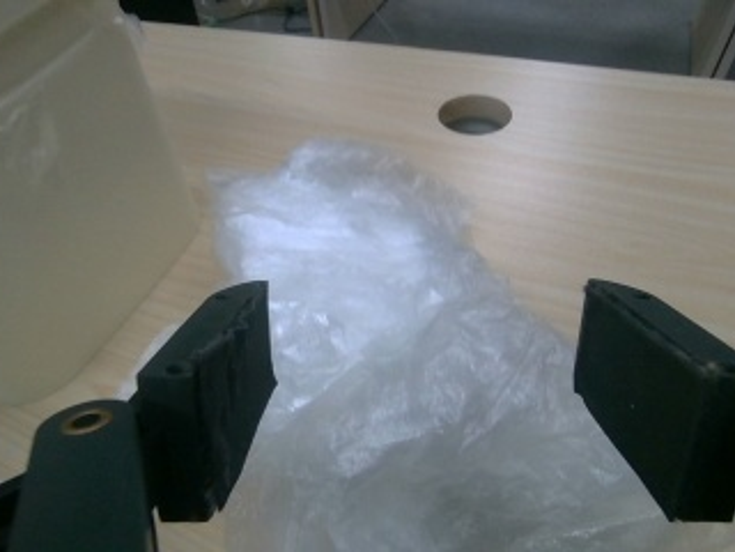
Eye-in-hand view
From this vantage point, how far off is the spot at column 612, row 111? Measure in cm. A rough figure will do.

33 cm

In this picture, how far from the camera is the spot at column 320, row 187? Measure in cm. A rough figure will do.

22 cm

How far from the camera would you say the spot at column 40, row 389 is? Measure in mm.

224 mm

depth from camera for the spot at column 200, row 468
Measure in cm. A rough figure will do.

7 cm

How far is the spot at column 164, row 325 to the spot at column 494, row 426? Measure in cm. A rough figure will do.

18 cm

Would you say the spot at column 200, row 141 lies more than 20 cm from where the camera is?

yes

